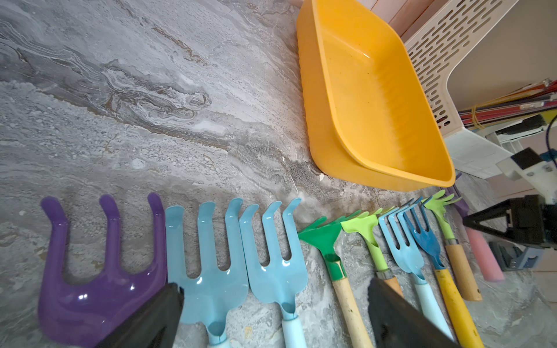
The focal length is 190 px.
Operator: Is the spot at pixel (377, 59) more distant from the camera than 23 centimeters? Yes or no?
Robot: yes
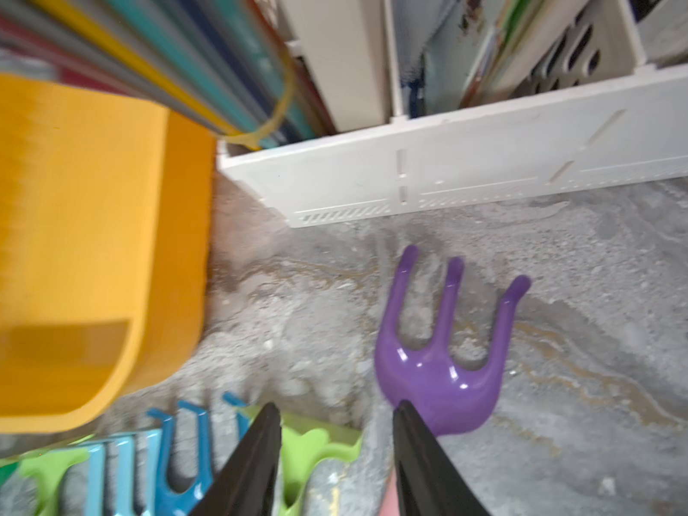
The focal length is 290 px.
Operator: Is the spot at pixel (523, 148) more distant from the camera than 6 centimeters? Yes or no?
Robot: yes
